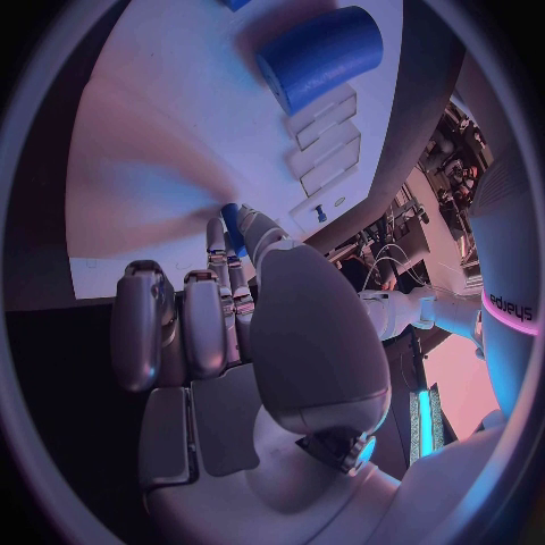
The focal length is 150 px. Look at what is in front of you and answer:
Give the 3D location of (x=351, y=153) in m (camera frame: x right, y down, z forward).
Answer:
(0.081, -0.092, 0.118)

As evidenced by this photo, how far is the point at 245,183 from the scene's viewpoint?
0.129m

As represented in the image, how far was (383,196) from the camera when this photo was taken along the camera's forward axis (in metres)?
0.358

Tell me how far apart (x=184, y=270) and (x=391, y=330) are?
472 millimetres

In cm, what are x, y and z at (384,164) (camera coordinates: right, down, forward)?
(20.7, -15.3, 19.9)

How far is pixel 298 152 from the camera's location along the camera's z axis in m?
0.120

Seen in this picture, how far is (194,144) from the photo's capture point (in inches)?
3.06

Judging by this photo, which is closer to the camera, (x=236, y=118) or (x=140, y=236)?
(x=236, y=118)

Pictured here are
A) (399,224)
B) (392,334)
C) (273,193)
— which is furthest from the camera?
(399,224)

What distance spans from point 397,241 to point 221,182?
169.5cm

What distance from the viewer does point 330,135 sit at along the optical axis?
0.325 ft

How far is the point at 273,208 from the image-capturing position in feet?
0.603

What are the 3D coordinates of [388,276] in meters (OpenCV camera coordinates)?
(1.122, 0.034, 1.157)

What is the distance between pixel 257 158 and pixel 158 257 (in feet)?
0.449

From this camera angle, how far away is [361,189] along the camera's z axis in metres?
0.244

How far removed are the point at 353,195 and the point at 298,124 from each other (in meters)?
0.215

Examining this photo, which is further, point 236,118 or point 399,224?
point 399,224

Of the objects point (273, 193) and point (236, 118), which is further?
point (273, 193)

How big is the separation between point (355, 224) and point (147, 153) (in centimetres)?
56.3

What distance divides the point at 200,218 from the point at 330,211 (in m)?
0.223

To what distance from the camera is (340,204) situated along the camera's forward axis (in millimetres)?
251

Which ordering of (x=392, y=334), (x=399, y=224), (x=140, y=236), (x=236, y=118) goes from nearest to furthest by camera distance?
(x=236, y=118)
(x=140, y=236)
(x=392, y=334)
(x=399, y=224)

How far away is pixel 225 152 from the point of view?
9.4 cm
